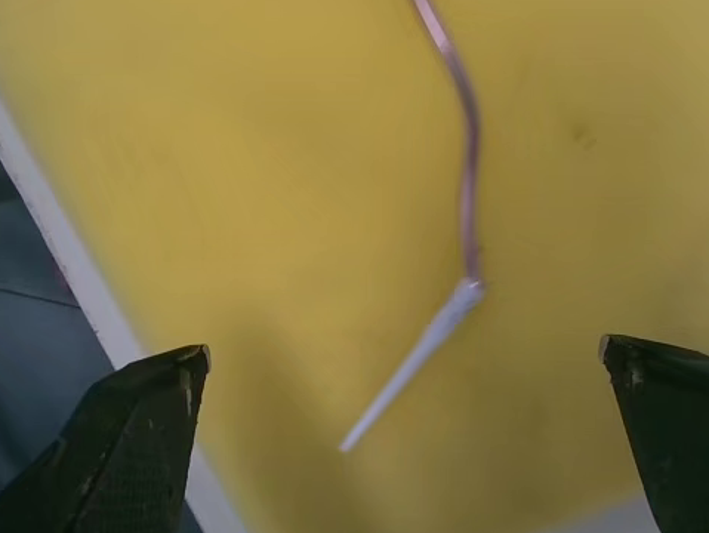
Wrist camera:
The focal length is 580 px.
### From this vantage point, how far off is the spot at pixel [492, 317]? Use cm. A rough figure will do. Reply in plain English.
It's 11 centimetres away.

### From this vantage point, how far off is the spot at pixel [400, 193]? Use cm. A rough figure will do. Reply in plain English.
It's 11 centimetres away.

### From this vantage point, how far off is the spot at pixel [412, 176]? Use cm. A rough figure will do. Reply in plain English.
It's 11 centimetres away.

### From this vantage point, how far off is the spot at pixel [194, 61]? Use cm. A rough figure will do. Reply in plain English.
It's 11 centimetres away.

### From this vantage point, how far off is the spot at pixel [506, 277]? Use cm. A rough figure will do. Reply in plain English.
It's 11 centimetres away.

### From this vantage point, how far off is the spot at pixel [295, 481]? Use cm. A rough figure will do. Reply in plain English.
It's 12 centimetres away.

